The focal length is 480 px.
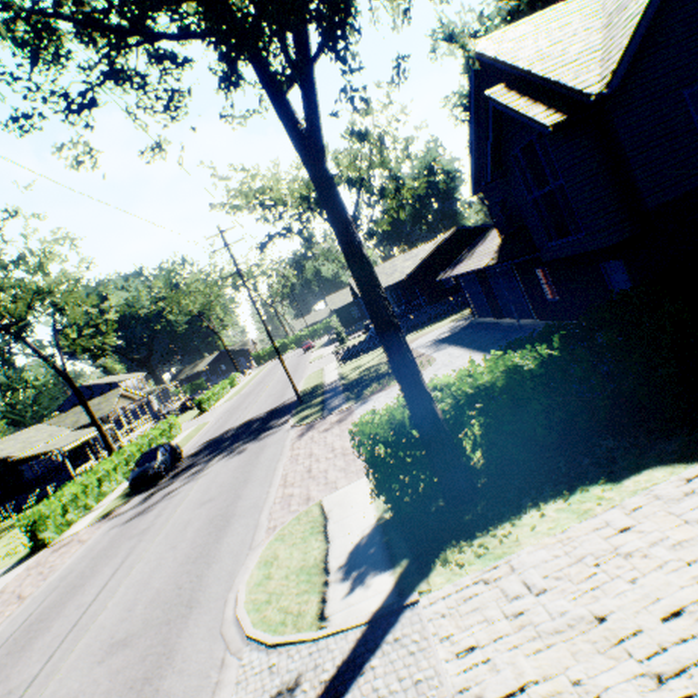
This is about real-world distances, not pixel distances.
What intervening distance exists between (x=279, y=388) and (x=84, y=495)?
2051cm

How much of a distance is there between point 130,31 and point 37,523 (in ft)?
73.1

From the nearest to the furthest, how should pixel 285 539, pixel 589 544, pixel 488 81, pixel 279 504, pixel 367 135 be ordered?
pixel 589 544 → pixel 285 539 → pixel 279 504 → pixel 488 81 → pixel 367 135

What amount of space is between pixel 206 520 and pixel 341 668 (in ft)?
34.9

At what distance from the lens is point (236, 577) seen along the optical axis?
36.5ft

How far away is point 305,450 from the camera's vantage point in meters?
19.1

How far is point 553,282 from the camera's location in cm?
2043

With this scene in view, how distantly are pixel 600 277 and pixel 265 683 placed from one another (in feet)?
52.3

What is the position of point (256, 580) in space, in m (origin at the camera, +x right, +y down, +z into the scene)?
(-1.97, 4.94, 10.38)

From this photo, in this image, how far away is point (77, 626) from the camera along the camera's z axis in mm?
12537

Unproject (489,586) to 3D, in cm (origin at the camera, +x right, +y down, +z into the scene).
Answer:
(208, 351, 718)

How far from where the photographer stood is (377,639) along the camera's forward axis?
709 centimetres

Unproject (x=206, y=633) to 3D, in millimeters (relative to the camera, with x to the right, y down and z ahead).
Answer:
(-2743, 5494, 9409)

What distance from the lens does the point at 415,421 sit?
9.69 m

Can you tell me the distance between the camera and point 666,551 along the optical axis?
6.32 meters

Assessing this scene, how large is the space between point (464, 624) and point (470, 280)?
26.4 m

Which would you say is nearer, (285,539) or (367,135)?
(285,539)

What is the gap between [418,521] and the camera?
9.90m

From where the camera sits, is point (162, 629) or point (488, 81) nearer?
point (162, 629)

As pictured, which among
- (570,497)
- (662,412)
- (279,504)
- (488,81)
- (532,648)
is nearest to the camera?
(532,648)

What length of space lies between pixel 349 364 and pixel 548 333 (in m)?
29.2

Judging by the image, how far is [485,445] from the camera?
10924 mm

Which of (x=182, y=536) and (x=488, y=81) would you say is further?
(x=488, y=81)
